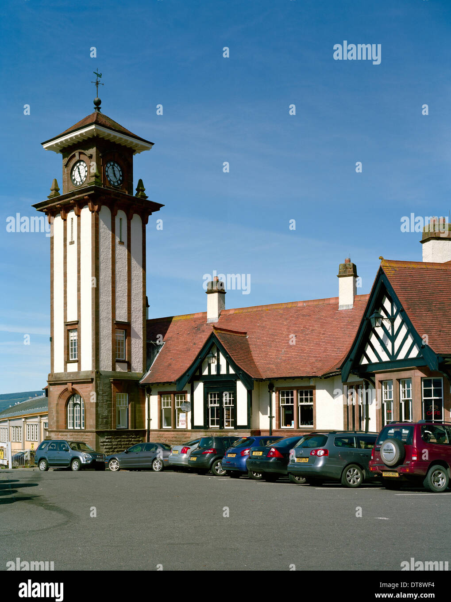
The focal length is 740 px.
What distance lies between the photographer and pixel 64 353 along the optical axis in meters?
42.3

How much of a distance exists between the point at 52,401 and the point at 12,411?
3652cm

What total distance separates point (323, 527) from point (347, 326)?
24970 millimetres

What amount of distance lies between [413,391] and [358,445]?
6558mm

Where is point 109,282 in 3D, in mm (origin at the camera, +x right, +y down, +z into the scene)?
(-6528, -1062, 41638)

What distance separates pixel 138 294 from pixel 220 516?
101 ft

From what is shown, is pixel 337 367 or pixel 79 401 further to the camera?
pixel 79 401

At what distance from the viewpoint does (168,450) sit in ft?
104

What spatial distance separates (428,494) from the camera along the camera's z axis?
1765 centimetres

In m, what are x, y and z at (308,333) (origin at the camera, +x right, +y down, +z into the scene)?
(4.28, 1.67, 37.86)

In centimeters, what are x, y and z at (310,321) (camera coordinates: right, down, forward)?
(444, 105, 3849)

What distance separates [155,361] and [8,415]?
3410 cm

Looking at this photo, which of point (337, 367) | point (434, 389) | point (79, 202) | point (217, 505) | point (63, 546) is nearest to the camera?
point (63, 546)

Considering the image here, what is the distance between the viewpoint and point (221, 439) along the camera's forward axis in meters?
28.3

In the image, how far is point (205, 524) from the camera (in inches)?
490

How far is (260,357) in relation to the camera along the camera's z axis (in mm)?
38301

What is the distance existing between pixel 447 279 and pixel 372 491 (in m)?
12.1

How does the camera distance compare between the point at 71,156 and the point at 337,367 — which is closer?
the point at 337,367

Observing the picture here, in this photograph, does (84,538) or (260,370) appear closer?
(84,538)

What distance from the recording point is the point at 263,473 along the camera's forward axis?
23841 mm

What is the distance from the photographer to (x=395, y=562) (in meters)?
8.71

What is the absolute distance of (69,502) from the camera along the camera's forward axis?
16835 millimetres

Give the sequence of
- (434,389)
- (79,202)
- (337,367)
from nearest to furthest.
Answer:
(434,389)
(337,367)
(79,202)
